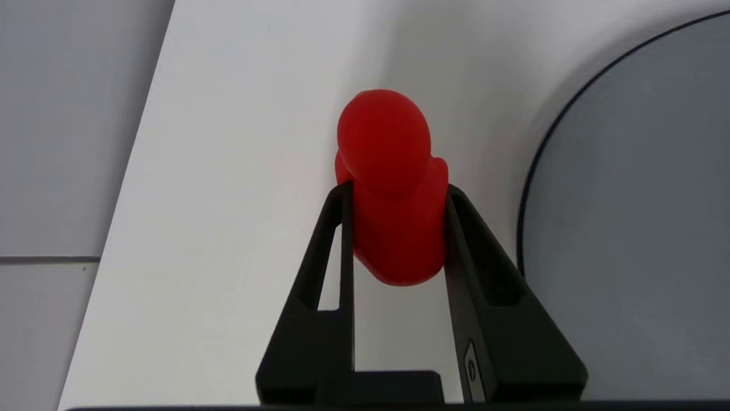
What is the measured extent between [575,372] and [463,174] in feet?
0.506

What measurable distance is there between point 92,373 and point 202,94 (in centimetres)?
19.7

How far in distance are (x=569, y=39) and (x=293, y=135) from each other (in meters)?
0.170

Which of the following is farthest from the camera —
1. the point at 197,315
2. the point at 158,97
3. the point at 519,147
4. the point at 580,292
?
the point at 158,97

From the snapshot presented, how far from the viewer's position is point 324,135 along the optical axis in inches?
8.98

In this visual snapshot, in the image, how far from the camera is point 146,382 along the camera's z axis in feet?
0.751

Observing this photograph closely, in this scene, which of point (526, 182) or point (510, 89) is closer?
point (526, 182)

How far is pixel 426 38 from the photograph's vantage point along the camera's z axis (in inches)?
8.80

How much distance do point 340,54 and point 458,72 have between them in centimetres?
7.5

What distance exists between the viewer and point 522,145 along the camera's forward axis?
0.670 ft

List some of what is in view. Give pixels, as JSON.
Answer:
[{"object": "duck", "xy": [393, 189]}]

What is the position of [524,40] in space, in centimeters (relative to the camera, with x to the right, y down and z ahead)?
(8.9, -9.9, 21.2)

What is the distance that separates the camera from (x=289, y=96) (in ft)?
0.777

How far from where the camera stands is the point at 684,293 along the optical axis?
0.174 m

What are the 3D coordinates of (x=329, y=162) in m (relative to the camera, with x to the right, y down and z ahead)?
(-0.025, -0.029, 0.225)

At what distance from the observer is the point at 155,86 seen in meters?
0.258

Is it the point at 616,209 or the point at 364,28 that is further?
the point at 364,28

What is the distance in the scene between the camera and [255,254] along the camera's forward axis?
0.226 m
